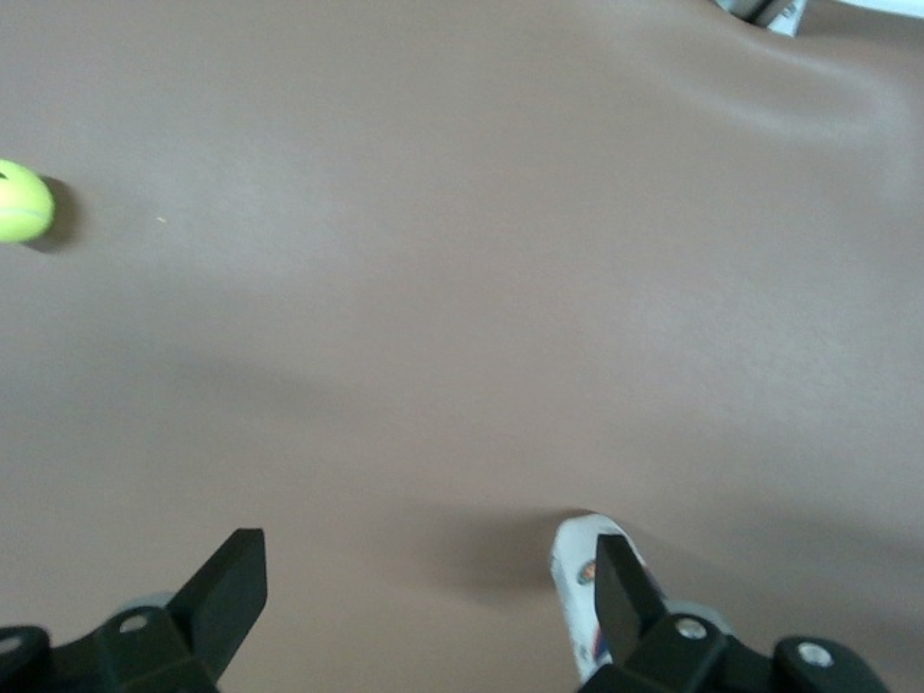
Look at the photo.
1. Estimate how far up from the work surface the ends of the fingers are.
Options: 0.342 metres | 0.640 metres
0.342 metres
